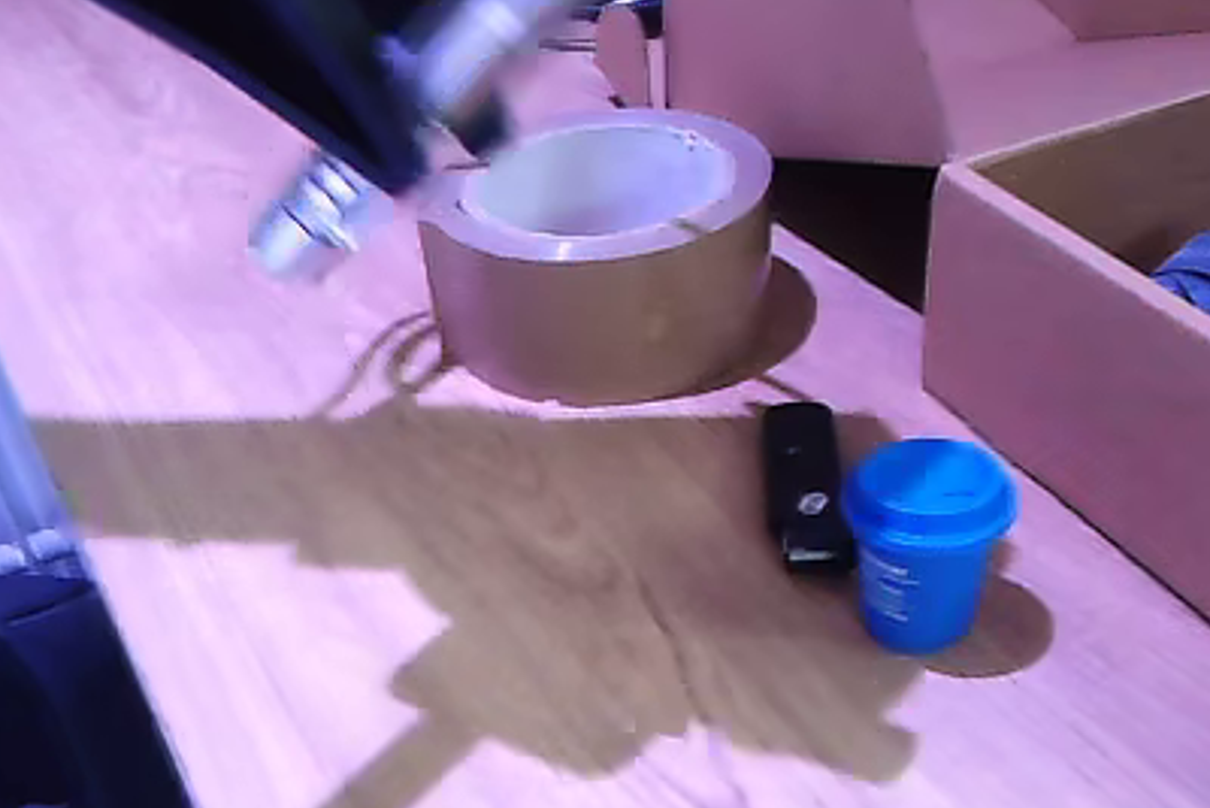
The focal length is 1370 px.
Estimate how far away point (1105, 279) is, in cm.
31.4
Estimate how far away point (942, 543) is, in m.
0.294
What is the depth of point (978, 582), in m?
0.309
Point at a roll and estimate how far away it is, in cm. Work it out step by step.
Pixel: (600, 246)
Opposite edges: (425, 262), (770, 252)
Apparent span = √((770 - 425)² + (262 - 252)²) = 345 px
Real span ≈ 10.4 cm
Depth = focal length × real span / apparent span = 1370 × 10.4 / 345 = 41.3 cm
